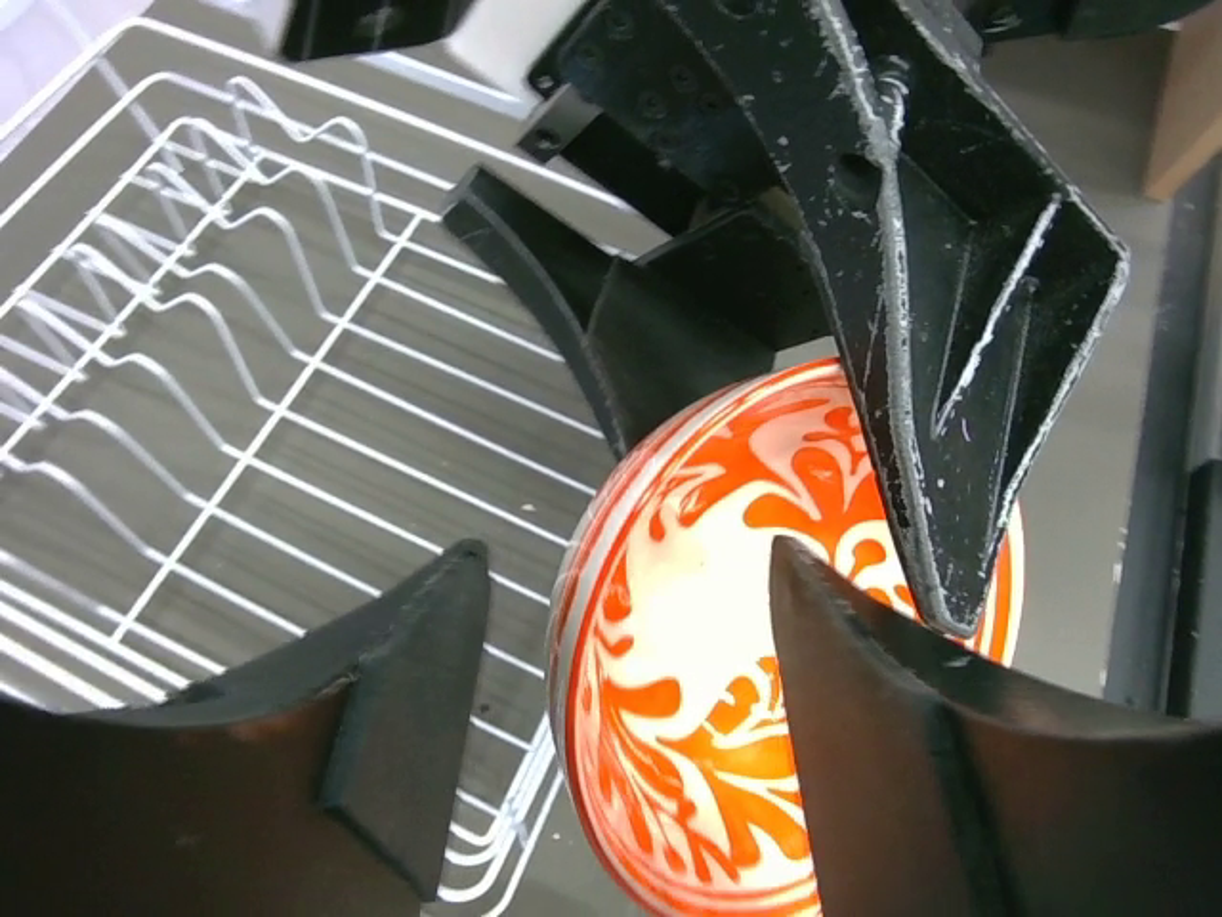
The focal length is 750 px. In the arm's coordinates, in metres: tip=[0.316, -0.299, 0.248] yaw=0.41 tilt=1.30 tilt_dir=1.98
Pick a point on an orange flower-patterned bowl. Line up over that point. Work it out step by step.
Orange flower-patterned bowl: pixel (663, 682)
Where the gripper would land: (625, 555)
Gap right in the image ≈ 0.009 m
Gap up in the image ≈ -0.019 m
Image right, in the arm's axes = (cos(yaw), sin(yaw)) = (cos(0.41), sin(0.41)) = (0.917, 0.399)
Image up, in the arm's axes = (-sin(yaw), cos(yaw)) = (-0.399, 0.917)
Move = gap right × image right + gap up × image up = 0.009 × (0.917, 0.399) + (-0.019) × (-0.399, 0.917) = (0.016, -0.014) m
Goal = tip + move = (0.316, -0.299) + (0.016, -0.014) = (0.332, -0.313) m
Distance to move = √(0.016² + (-0.014)²) = 0.021 m
Lined up before the move (within 0.02 m)? 0.021 ≥ 0.02, so no
